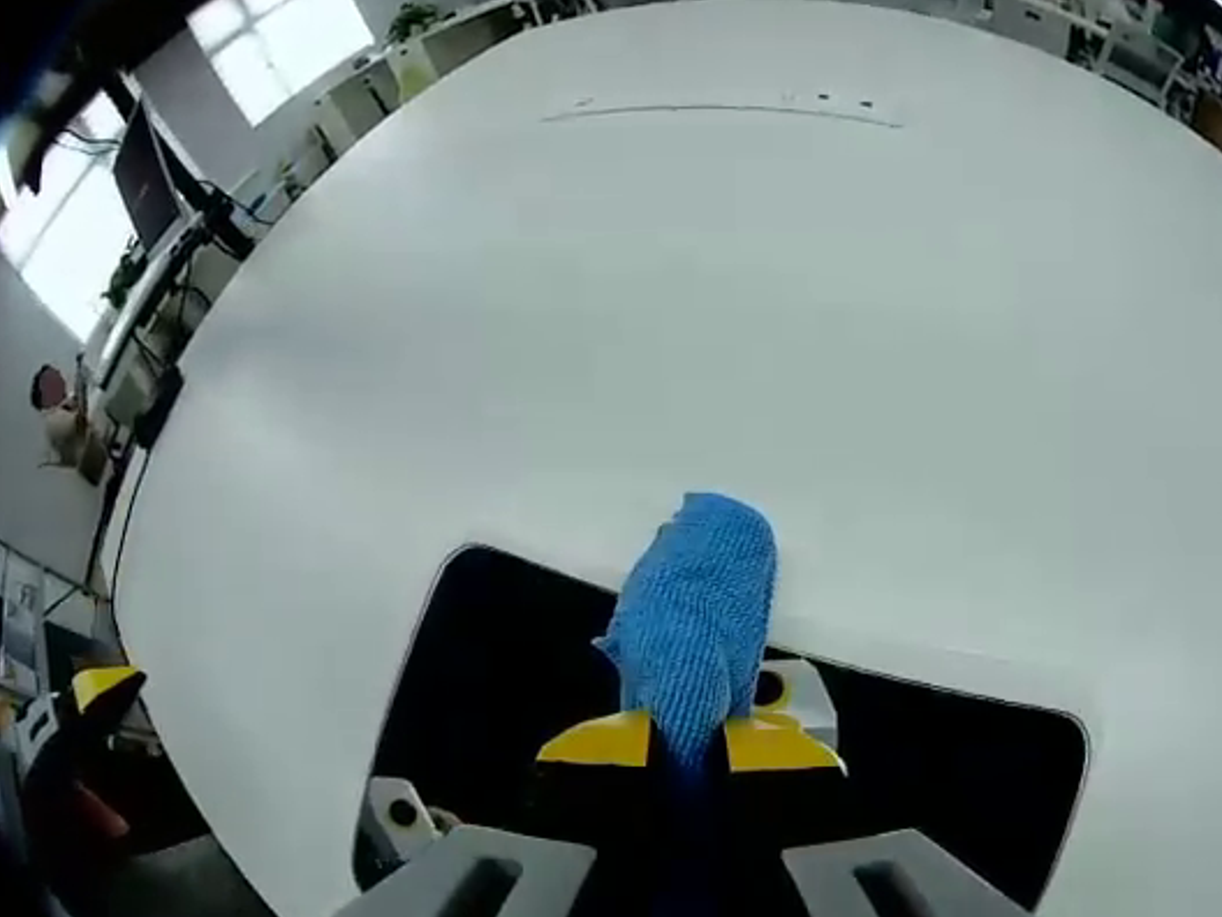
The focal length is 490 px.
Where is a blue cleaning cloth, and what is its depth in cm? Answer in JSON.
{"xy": [688, 628], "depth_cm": 10.1}
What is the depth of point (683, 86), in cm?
29.1
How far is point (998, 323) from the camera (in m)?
0.160
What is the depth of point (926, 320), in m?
0.166
